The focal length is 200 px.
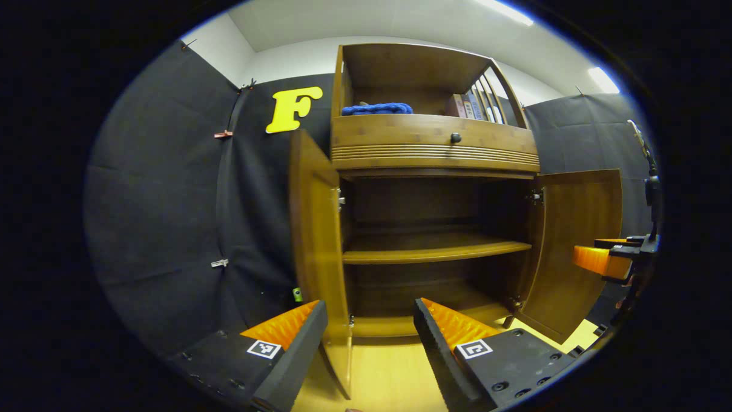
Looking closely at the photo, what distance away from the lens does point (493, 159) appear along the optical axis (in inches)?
15.62

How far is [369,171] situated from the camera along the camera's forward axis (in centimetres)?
43.6

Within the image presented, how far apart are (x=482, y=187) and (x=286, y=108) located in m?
1.07

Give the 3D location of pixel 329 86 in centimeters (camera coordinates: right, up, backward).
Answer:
(-20.2, 73.0, -84.3)

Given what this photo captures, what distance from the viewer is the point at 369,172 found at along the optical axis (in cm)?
43.7

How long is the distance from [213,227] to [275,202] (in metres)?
0.35

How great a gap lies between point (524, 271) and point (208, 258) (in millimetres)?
1236

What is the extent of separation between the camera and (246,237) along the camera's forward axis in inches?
32.77

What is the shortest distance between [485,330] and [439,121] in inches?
18.72

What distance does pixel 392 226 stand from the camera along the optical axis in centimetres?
80.2

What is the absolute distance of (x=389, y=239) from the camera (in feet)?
2.23

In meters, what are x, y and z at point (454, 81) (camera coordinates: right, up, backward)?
(0.411, 0.674, -0.665)

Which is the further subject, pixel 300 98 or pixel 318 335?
pixel 300 98

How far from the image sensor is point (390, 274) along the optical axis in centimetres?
77.3

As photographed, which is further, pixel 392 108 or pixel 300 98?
pixel 300 98

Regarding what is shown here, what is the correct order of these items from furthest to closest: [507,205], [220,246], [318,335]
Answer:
[220,246]
[507,205]
[318,335]

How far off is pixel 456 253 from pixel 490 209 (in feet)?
1.25

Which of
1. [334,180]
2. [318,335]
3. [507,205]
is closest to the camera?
[318,335]

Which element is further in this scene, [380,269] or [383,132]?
[380,269]

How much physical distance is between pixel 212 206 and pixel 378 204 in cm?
79.4

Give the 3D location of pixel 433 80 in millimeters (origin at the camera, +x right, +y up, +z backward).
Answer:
(308, 672, -685)

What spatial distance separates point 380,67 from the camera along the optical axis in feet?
2.03

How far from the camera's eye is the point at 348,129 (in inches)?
16.93
